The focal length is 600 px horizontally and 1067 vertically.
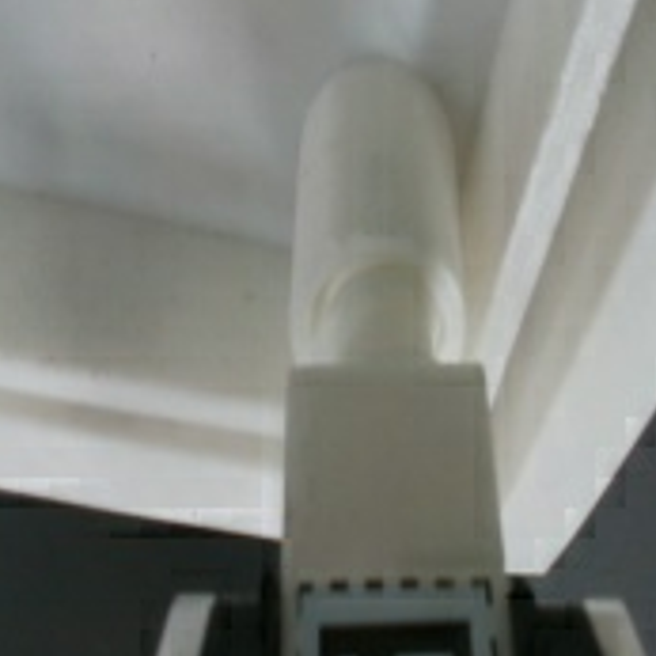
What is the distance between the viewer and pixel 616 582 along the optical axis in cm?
22.5

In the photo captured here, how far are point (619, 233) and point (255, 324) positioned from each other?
0.243ft

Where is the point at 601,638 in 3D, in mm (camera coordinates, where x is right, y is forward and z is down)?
(35, 76, 23)

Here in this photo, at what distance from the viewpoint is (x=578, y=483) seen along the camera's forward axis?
13.1 cm

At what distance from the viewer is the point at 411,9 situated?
0.11 m

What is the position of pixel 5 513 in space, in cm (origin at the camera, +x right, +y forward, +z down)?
(-11.6, 22.4, 3.8)

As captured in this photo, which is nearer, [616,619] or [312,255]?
[616,619]

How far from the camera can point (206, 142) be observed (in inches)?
4.92

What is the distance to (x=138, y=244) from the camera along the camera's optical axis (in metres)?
0.13

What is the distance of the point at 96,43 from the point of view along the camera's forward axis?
0.12 m

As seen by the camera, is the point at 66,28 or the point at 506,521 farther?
the point at 506,521

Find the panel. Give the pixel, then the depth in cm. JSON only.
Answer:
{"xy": [157, 320], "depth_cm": 13.0}

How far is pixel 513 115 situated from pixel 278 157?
0.05m

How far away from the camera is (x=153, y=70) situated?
0.389ft

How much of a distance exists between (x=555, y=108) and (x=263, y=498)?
8.4 centimetres

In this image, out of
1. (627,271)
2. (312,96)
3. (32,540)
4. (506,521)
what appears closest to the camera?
(627,271)

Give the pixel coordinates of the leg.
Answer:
(392, 358)

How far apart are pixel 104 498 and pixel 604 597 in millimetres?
187

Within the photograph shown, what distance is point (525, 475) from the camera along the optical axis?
0.13m
